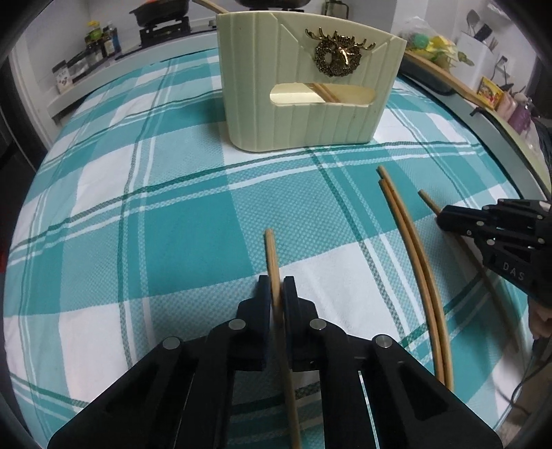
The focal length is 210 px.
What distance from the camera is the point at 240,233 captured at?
0.467ft

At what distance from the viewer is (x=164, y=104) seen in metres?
0.241

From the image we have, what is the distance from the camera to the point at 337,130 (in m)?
0.177

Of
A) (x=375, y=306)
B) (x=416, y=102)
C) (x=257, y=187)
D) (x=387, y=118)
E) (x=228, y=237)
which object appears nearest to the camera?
(x=375, y=306)

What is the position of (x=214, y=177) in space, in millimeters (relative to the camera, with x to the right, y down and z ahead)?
(-49, -42, 167)

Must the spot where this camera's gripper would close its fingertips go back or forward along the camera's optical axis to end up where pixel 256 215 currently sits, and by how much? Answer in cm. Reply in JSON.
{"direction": "forward", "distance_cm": 2.0}

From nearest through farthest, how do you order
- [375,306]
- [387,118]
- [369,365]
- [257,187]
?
[369,365]
[375,306]
[257,187]
[387,118]

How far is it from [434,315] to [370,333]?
0.056 m

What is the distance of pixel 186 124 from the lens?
20.8 centimetres

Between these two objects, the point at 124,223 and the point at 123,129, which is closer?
the point at 124,223

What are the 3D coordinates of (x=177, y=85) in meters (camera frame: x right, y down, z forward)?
(-0.164, -0.243, 0.276)

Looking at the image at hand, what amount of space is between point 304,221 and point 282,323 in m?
0.071

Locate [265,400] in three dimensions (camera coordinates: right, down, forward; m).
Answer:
(-0.005, 0.095, 0.090)

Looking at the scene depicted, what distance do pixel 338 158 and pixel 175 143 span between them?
6.43 inches

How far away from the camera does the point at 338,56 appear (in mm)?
109

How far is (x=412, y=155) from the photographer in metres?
0.201

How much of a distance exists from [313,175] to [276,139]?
0.150ft

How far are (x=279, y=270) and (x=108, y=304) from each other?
0.410 ft

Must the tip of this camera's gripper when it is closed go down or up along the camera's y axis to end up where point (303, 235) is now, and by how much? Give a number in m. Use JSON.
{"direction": "up", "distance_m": 0.031}

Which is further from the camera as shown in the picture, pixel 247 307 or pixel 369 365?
pixel 247 307

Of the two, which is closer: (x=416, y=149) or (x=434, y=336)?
(x=434, y=336)

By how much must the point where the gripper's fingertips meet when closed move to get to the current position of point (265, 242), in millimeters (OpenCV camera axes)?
(-5, -26, 9)

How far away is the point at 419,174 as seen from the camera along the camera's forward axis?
0.184 meters

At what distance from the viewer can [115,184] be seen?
16.3 cm

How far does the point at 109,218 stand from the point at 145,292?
3.23 inches

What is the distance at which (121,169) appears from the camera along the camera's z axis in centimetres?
17.3

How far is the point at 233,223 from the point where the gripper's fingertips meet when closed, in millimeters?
50
